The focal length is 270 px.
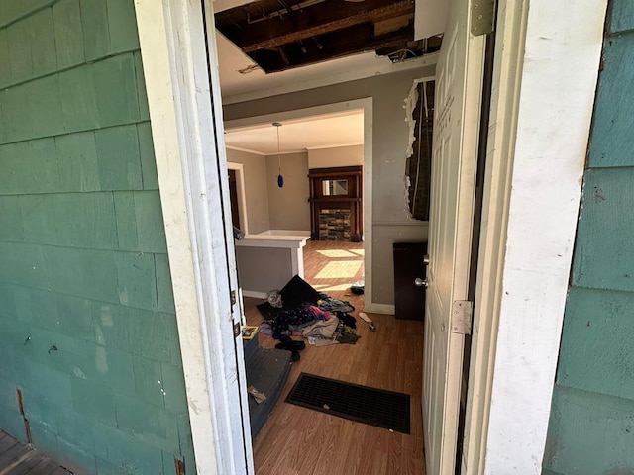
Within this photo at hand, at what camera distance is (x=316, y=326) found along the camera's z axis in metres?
2.70

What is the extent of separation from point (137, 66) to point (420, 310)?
117 inches

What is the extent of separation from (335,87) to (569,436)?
3.11 meters

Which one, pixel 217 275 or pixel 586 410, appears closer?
pixel 586 410

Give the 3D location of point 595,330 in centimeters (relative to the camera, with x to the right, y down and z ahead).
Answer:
(56, 18, 54)

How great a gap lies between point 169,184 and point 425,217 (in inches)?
102

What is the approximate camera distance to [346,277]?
4531 millimetres

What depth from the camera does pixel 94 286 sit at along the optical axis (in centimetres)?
103

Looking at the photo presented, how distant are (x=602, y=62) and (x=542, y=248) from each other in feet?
1.11

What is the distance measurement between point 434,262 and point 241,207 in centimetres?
645

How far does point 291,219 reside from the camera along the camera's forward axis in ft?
26.8

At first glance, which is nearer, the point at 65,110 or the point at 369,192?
the point at 65,110

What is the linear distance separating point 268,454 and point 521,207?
1702mm

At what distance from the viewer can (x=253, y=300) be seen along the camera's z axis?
142 inches

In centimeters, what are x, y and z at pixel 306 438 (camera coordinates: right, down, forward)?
(-6, 117, 156)

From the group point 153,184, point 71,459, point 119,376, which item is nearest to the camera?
point 153,184

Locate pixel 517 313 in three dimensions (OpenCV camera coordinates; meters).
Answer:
(0.42, 0.16, 0.57)

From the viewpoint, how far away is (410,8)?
1.70 m

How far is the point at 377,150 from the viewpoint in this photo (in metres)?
2.88

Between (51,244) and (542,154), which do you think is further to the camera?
(51,244)

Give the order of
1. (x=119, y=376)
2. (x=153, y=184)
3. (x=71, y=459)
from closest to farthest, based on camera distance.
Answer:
1. (x=153, y=184)
2. (x=119, y=376)
3. (x=71, y=459)

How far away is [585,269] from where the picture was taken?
20.6 inches

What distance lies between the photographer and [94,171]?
92 cm
